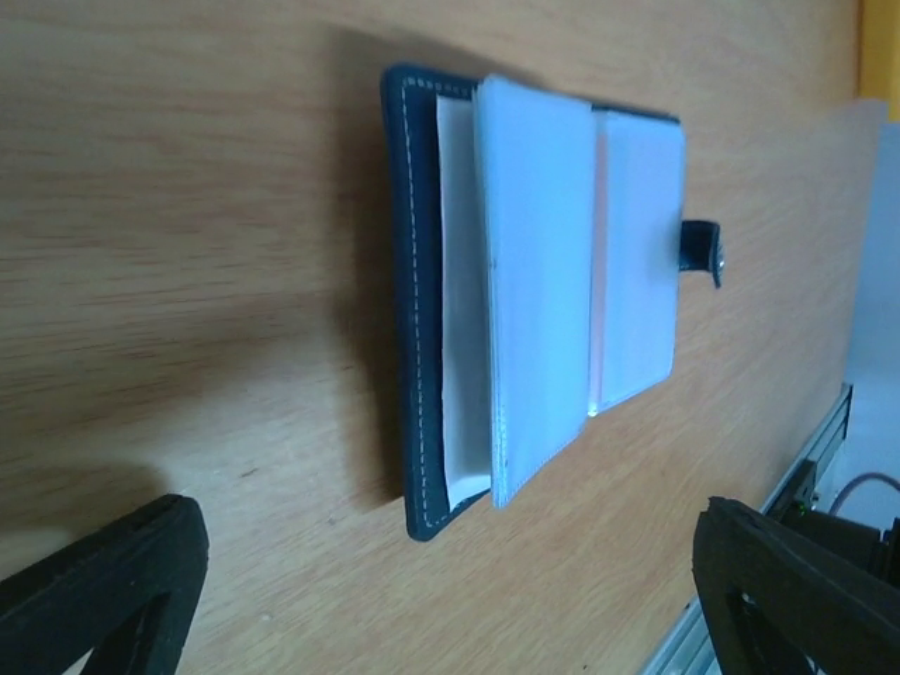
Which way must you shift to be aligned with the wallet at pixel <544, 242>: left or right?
right
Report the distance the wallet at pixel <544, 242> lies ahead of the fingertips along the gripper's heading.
6 centimeters
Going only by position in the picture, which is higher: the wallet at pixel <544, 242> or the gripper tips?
the wallet at pixel <544, 242>
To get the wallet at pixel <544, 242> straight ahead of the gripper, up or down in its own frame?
up
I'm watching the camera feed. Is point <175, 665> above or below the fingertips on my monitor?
below
